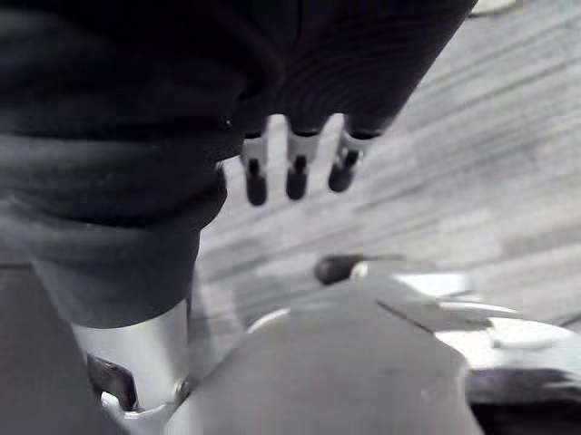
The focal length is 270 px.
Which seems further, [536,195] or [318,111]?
[536,195]

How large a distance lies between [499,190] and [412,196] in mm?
142

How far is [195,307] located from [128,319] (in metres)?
0.72

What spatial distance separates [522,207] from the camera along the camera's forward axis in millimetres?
479

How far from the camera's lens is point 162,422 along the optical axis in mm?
76

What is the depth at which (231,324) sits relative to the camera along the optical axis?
691mm

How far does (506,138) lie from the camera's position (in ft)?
1.59

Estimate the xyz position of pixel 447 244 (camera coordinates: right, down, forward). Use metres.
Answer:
(0.311, 0.030, 0.521)

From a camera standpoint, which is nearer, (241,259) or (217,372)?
(217,372)

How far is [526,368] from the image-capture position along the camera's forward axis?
9.7 centimetres

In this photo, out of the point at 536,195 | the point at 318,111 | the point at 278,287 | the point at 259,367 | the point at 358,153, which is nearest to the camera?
the point at 259,367

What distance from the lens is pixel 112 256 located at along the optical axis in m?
0.05

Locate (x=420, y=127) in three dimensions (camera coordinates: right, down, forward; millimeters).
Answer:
(268, -198, 535)

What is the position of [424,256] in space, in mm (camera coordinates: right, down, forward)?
(275, 56, 535)

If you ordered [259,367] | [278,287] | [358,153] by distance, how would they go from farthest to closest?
[278,287]
[358,153]
[259,367]

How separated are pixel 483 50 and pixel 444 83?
8.3 centimetres

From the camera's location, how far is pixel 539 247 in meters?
0.47

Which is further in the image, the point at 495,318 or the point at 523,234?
the point at 523,234

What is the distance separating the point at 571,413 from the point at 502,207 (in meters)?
0.51

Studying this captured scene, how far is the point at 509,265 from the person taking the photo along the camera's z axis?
1.595 feet

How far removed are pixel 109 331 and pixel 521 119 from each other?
0.66 m

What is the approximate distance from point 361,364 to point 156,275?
6.4 centimetres

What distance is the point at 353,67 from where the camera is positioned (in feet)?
0.26
